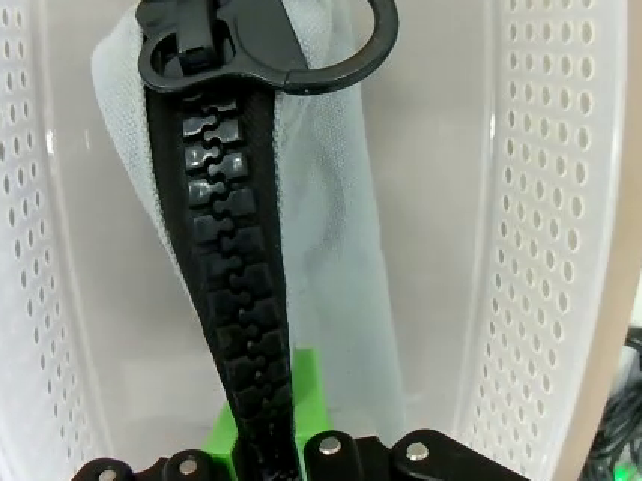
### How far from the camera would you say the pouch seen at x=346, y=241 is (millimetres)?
169 millimetres

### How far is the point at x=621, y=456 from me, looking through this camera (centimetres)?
49 centimetres

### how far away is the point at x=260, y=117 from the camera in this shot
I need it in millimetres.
110 millimetres

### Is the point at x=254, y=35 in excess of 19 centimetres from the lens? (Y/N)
N

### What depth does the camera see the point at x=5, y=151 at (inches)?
7 inches

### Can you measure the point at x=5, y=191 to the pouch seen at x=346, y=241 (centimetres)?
12 centimetres

